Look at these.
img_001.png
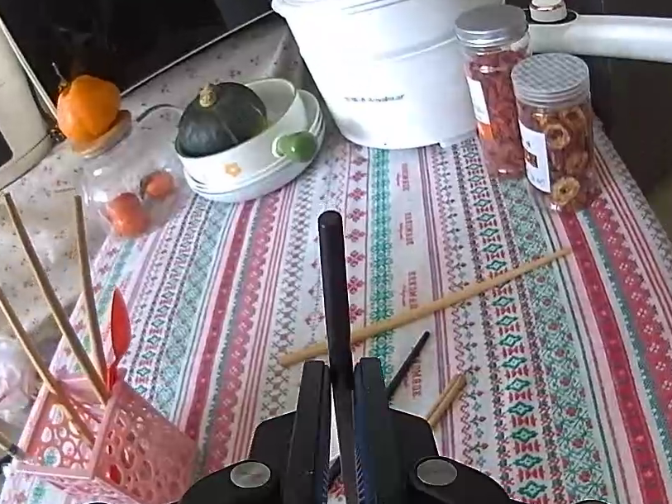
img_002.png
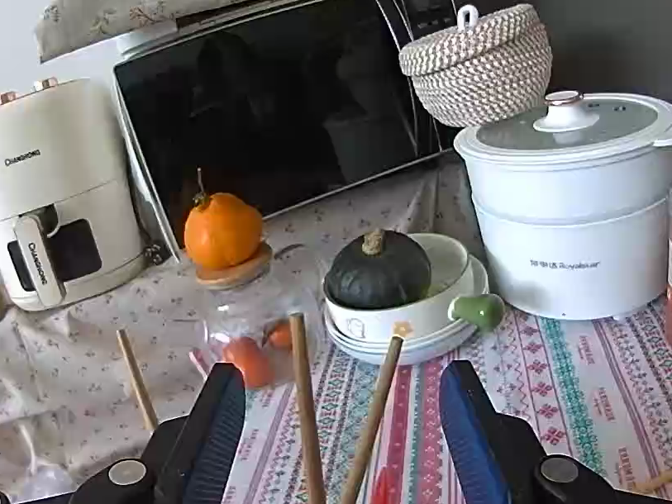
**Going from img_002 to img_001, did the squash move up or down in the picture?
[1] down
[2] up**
2

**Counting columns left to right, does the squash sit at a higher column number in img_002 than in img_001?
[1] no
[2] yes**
2

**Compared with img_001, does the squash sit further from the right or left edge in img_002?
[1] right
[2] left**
2

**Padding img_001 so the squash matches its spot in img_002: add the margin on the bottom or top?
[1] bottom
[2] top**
2

